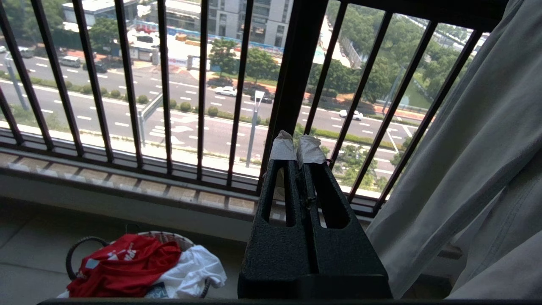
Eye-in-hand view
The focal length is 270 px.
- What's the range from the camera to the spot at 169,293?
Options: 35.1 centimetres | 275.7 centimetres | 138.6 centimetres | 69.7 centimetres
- 69.7 centimetres
